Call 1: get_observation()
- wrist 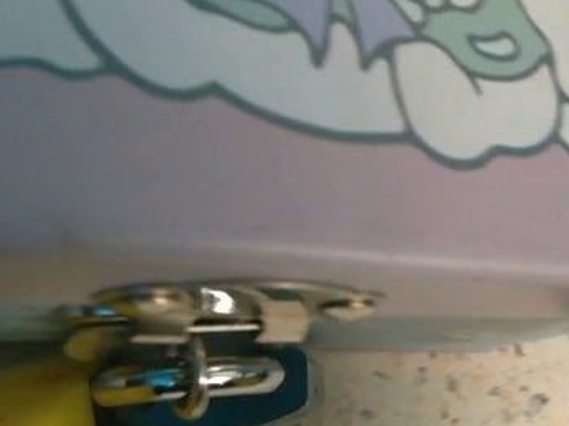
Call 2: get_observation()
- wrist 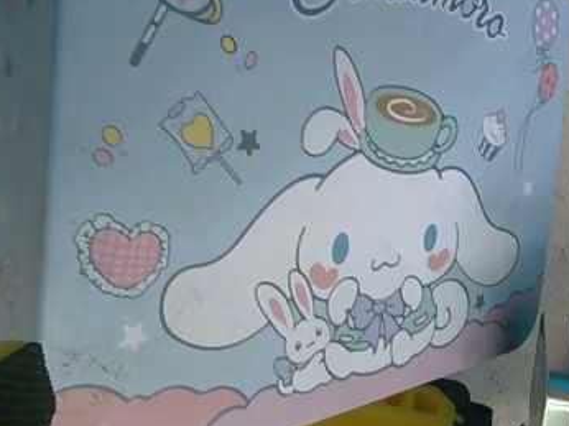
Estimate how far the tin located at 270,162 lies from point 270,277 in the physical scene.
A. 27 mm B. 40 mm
A
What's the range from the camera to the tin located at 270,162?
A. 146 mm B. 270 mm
A
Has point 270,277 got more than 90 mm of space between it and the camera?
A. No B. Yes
B
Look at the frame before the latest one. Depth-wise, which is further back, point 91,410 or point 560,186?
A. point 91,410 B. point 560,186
A
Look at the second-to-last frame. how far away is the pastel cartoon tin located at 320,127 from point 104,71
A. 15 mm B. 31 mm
A
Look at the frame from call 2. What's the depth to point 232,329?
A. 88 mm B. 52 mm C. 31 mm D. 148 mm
D
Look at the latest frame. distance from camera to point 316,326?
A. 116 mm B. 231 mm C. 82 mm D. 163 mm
D
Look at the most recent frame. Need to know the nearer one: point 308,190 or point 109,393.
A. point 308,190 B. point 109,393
B
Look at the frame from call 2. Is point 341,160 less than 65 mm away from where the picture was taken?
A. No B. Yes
A
